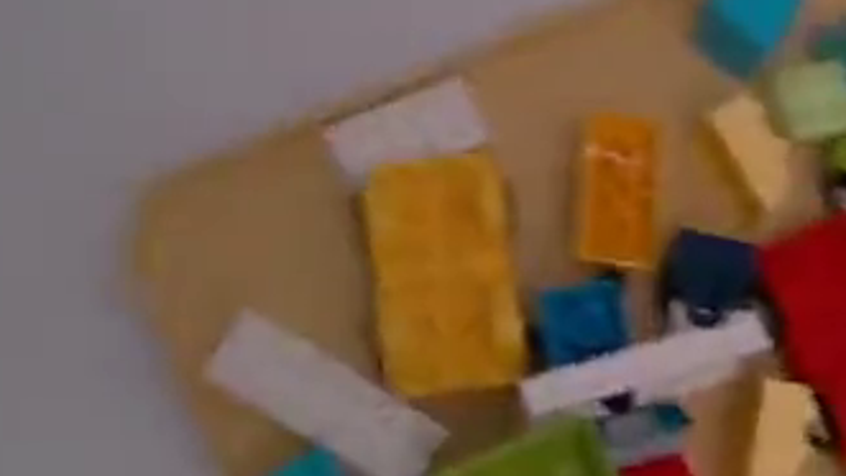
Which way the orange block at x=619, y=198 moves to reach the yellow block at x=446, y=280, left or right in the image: left.
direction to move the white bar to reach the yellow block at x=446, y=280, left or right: left
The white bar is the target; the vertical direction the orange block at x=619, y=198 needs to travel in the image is down.
